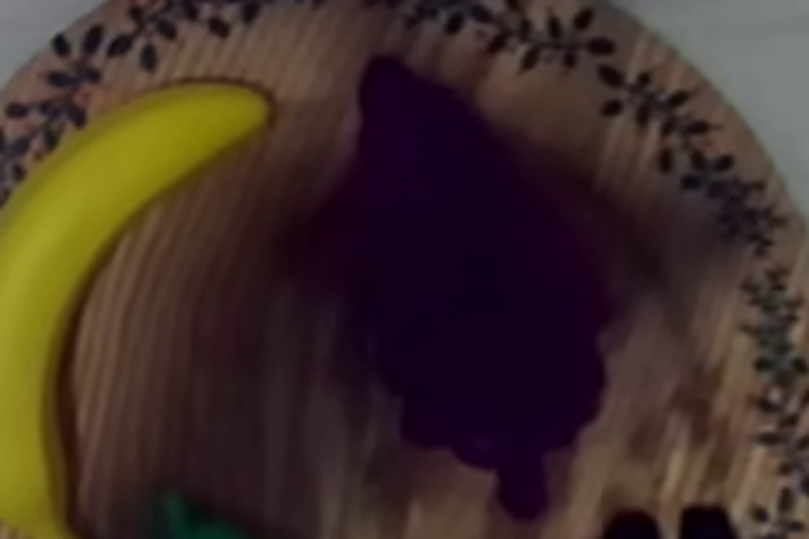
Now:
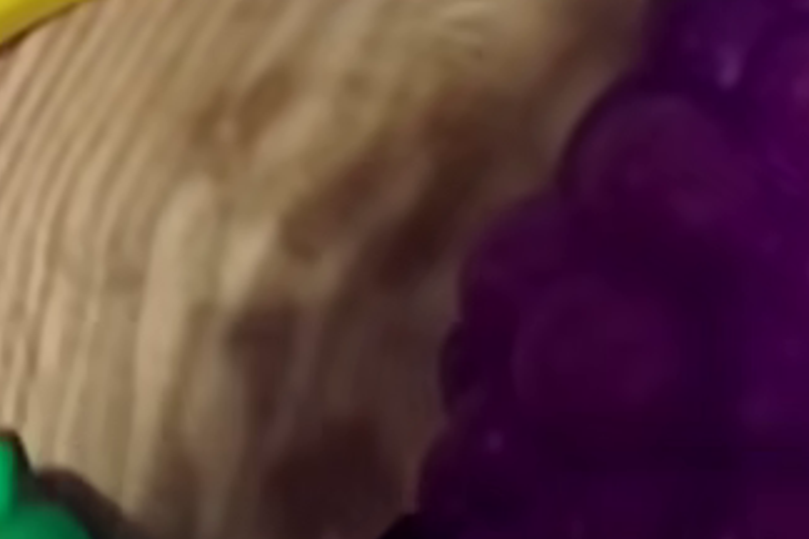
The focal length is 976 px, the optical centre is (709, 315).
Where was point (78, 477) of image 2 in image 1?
[232, 503]
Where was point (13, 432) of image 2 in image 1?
[179, 481]
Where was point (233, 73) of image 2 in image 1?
[308, 208]
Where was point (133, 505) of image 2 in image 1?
[273, 513]
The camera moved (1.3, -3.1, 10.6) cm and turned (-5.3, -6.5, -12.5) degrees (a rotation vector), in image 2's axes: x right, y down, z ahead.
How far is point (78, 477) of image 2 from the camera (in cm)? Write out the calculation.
Same point in image 1: (232, 503)
Lens distortion: too large to triangulate
Estimated depth ~ 16.5 cm
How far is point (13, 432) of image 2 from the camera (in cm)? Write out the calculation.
Same point in image 1: (179, 481)
Lens distortion: too large to triangulate
Estimated depth ~ 16.0 cm
